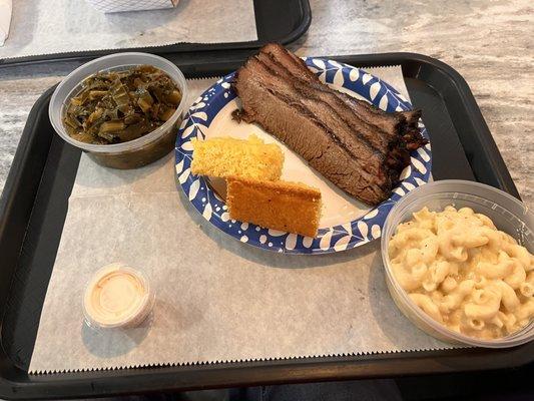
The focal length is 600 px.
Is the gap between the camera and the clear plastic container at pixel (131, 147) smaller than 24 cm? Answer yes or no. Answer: no
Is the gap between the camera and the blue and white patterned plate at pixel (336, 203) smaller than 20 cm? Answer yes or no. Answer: no
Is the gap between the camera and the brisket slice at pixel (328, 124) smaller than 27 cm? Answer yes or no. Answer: no
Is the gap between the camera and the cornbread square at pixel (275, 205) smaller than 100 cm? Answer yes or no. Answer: yes
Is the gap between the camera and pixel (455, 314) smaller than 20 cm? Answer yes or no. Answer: no
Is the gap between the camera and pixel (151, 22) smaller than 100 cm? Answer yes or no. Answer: yes
